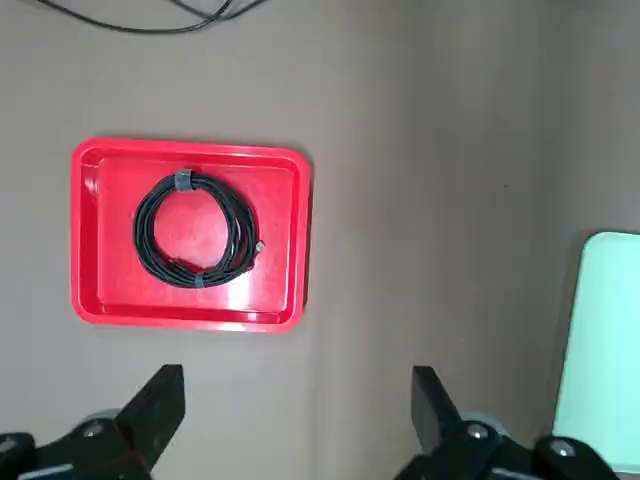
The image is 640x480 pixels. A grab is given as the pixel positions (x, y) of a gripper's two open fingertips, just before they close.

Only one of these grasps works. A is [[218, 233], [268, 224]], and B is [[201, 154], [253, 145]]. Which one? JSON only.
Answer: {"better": "A", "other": "misses"}

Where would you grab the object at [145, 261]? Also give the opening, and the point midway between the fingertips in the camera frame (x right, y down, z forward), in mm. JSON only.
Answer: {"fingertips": [[184, 164], [190, 199]], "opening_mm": 51, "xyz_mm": [-197, -94, 569]}

